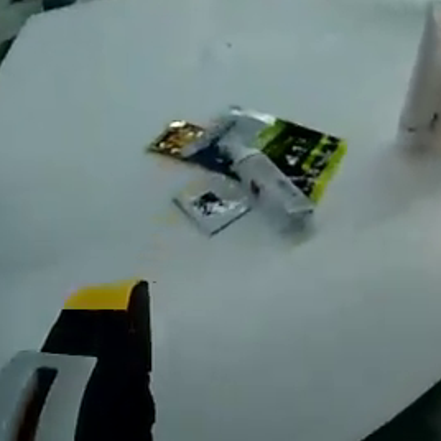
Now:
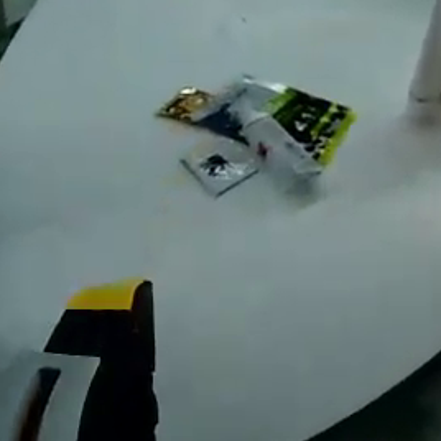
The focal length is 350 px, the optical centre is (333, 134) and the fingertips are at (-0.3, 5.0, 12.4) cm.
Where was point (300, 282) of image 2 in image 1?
[298, 319]
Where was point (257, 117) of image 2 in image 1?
[248, 154]
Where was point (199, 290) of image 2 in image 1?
[197, 327]
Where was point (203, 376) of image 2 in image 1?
[204, 409]
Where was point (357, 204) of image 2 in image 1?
[353, 238]
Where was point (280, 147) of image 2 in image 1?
[272, 185]
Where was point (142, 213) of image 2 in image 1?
[137, 252]
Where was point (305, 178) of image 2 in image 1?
[298, 217]
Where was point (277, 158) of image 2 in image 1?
[269, 196]
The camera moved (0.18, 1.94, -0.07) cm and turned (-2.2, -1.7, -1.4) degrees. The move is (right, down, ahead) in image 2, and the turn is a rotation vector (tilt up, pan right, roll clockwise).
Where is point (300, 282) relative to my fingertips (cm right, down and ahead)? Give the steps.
Match in image 1: (298, 319)
Lens distortion: too large to triangulate
Estimated depth ≈ 23.6 cm
Right of the camera ≈ -2.4 cm
Down from the camera ≈ 10.7 cm
Offset = (right, down, depth) − fingertips = (-2.4, 10.7, 23.6) − (-0.3, 5.0, 12.4) = (-2.1, 5.7, 11.2) cm
Would closing now pinch that exact spot? no
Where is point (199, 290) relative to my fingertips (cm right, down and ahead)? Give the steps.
Match in image 1: (197, 327)
Lens distortion: too large to triangulate
Estimated depth ≈ 21.5 cm
Right of the camera ≈ -9.4 cm
Down from the camera ≈ 11.0 cm
Offset = (right, down, depth) − fingertips = (-9.4, 11.0, 21.5) − (-0.3, 5.0, 12.4) = (-9.1, 6.0, 9.1) cm
Would closing now pinch that exact spot? no
